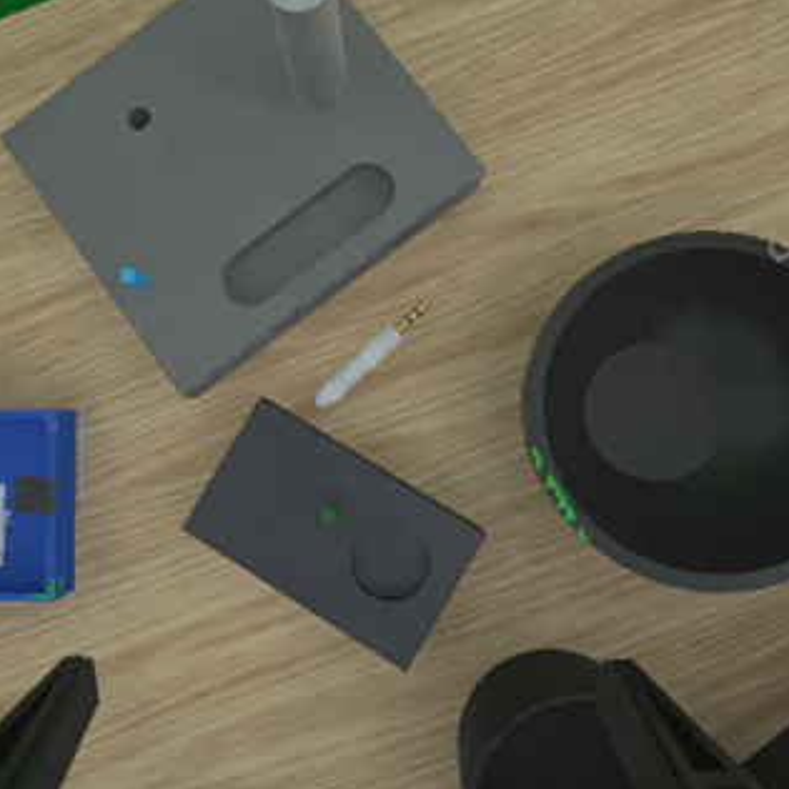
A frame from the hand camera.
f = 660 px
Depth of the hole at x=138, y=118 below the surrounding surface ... 0.9 cm
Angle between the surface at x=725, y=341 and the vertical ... 51°
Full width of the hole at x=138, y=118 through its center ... 0.8 cm
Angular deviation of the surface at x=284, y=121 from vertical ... 90°
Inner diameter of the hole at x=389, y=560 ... 2.5 cm
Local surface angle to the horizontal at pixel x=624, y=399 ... 0°
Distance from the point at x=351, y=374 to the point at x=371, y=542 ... 5.4 cm
